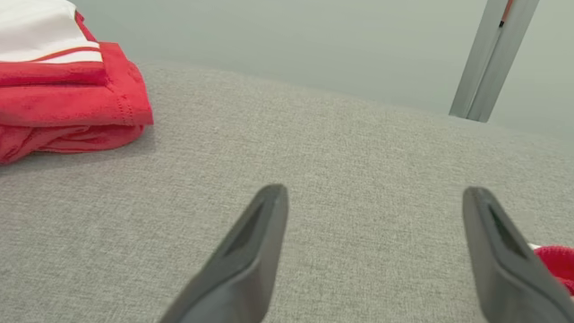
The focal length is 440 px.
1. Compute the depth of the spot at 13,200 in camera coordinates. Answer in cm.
Approx. 27.1 cm
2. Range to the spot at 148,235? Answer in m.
Approx. 0.252 m
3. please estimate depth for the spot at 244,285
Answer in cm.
Approx. 8.1 cm
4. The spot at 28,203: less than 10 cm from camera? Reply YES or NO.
NO
